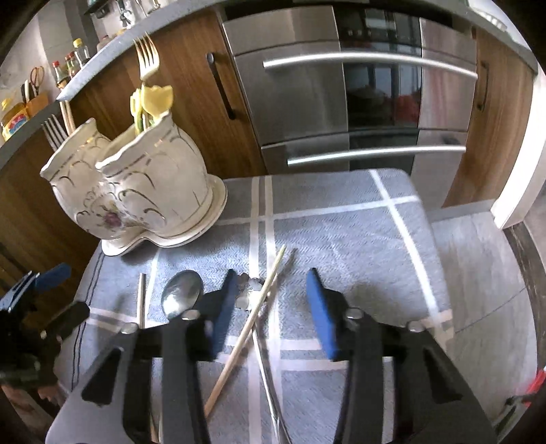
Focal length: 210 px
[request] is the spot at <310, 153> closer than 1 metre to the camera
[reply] yes
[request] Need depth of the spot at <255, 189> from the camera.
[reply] 0.230 metres
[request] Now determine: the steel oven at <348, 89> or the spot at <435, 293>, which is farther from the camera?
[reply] the steel oven at <348, 89>
